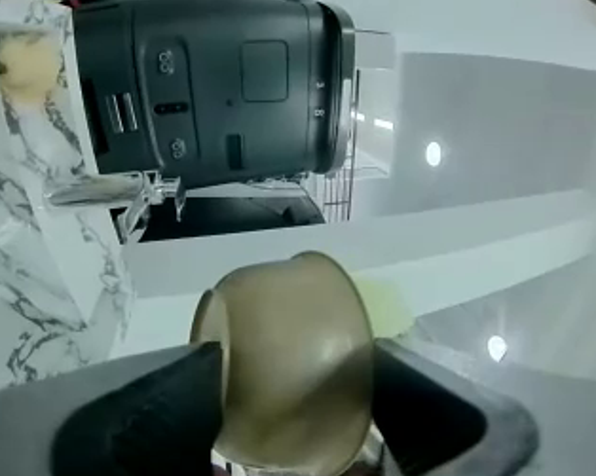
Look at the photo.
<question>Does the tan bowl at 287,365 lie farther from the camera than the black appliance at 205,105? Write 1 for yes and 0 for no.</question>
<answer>0</answer>
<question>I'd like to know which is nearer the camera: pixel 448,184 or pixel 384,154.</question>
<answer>Pixel 448,184 is the nearer one.</answer>
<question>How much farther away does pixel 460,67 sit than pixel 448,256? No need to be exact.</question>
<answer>My estimate is 9 feet.</answer>
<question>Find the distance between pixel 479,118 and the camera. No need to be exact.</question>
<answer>Close to 12 feet.</answer>
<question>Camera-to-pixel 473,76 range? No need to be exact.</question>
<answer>I'd estimate 11 feet.</answer>
